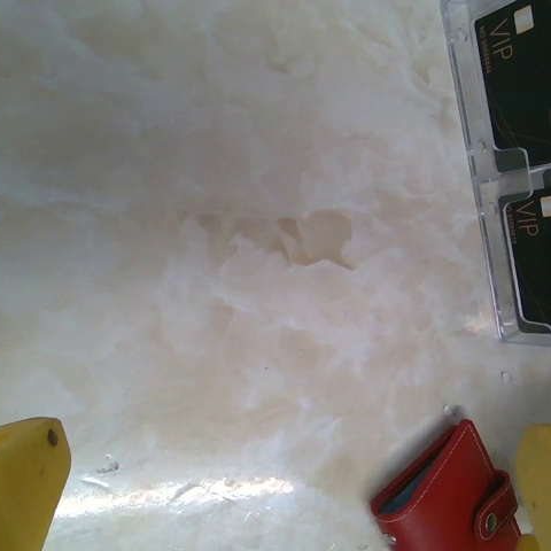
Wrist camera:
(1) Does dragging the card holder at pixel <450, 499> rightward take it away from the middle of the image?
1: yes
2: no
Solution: 1
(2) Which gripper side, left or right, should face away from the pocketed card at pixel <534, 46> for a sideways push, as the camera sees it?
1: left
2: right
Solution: 1
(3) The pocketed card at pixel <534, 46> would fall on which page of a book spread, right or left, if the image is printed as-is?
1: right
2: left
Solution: 1
